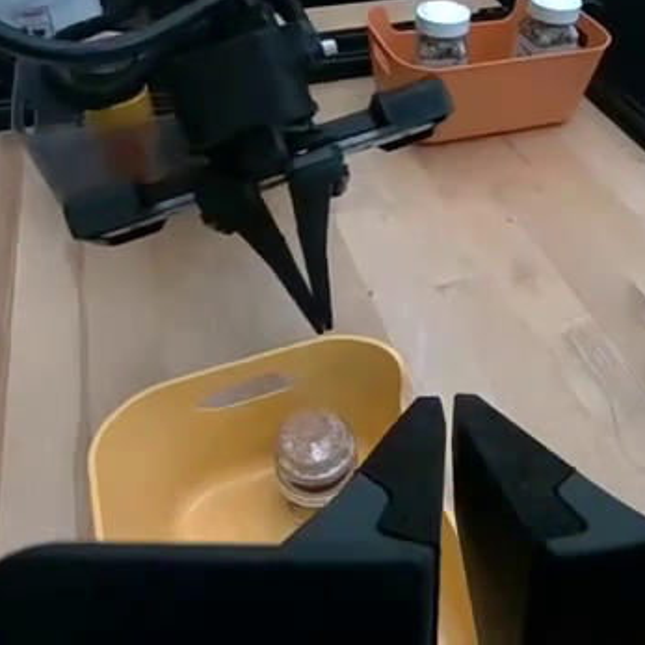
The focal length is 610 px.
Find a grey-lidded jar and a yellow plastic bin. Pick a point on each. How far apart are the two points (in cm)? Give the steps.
Grey-lidded jar: pixel (443, 15), depth ≈ 48.9 cm
Yellow plastic bin: pixel (183, 469), depth ≈ 30.9 cm
Difference across the image ≈ 35.5 cm
Depth difference = 48.9 - 30.9 = 18.0 cm
Straight-line distance = √(difference across the image² + depth difference²) = √(35.5² + 18.0²) = 39.8 cm
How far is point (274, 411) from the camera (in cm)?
30.8
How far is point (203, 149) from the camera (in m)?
0.27
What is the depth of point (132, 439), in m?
0.27
